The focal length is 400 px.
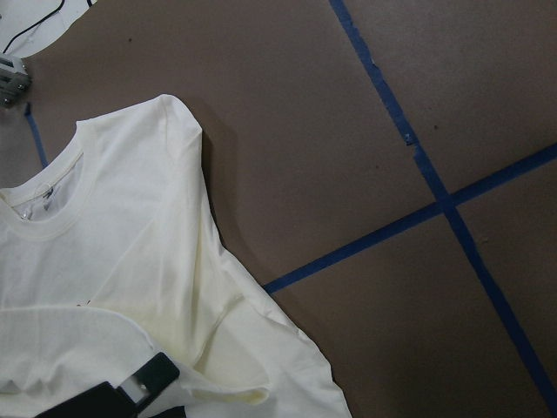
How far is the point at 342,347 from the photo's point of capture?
340 millimetres

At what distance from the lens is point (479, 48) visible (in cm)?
30.8

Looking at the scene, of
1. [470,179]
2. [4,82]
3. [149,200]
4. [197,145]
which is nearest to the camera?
[470,179]

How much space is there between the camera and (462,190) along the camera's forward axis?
0.308m

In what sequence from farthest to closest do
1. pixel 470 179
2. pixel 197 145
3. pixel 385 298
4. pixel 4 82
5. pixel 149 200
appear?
pixel 4 82 > pixel 149 200 > pixel 197 145 > pixel 385 298 > pixel 470 179

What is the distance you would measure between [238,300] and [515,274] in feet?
0.755

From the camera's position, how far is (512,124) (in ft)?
0.972

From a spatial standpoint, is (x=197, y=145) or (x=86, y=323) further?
(x=86, y=323)

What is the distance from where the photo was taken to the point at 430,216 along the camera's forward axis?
31.6cm

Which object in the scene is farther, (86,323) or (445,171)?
(86,323)

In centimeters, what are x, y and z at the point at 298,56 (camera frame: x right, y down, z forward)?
(1.7, -14.0, 37.3)

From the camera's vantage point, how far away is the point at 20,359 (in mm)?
511

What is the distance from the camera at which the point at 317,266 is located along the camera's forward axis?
0.354 meters

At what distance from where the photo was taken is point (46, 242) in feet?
1.651

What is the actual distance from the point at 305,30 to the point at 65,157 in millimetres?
330

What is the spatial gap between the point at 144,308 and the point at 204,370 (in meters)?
0.095

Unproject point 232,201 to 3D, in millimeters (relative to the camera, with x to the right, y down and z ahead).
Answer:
(-46, -6, 395)

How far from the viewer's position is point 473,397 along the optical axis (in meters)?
0.297

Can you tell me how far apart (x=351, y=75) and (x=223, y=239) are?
0.636 ft

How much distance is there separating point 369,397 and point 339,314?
0.069 metres

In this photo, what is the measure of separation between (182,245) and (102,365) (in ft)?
0.572

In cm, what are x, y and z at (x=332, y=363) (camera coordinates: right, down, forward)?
(4.5, 13.3, 34.2)

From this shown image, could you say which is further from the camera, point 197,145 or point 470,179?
point 197,145
